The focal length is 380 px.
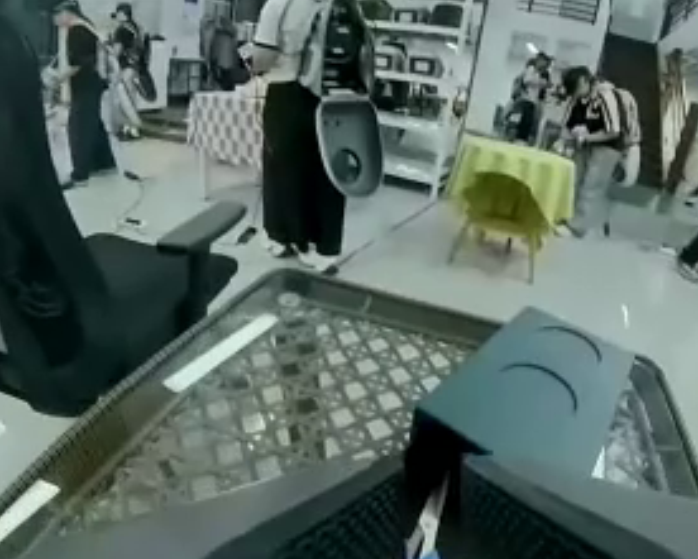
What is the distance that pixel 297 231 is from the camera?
189.8cm

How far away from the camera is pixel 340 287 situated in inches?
23.53

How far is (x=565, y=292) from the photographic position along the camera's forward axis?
6.253 ft

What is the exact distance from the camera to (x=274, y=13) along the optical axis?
1370mm

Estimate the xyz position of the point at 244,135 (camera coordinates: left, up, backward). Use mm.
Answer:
(642, 843, -2214)

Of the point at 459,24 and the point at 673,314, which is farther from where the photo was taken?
the point at 459,24

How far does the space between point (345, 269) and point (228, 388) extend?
5.349 feet

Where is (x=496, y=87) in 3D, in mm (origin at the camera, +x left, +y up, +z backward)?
(-1271, 1756, -3011)

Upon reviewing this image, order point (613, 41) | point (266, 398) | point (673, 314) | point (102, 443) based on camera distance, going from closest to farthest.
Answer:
point (102, 443)
point (266, 398)
point (673, 314)
point (613, 41)

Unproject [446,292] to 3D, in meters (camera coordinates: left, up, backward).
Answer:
(-0.487, -0.066, -1.882)

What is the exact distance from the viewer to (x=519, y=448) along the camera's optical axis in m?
0.261

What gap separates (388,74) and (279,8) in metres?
1.918

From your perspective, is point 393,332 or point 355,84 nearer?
point 393,332

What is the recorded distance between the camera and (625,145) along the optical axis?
2.203 meters

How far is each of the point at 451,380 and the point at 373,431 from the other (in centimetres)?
10.3

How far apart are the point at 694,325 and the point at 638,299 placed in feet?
1.209

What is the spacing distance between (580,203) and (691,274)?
1.072 metres

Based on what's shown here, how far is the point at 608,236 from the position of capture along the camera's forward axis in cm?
272.6

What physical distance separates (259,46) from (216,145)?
3.513ft

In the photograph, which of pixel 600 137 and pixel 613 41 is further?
pixel 613 41

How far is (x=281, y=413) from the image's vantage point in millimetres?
392

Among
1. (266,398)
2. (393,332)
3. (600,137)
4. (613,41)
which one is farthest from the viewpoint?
(613,41)

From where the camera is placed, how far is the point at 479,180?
1.924 metres
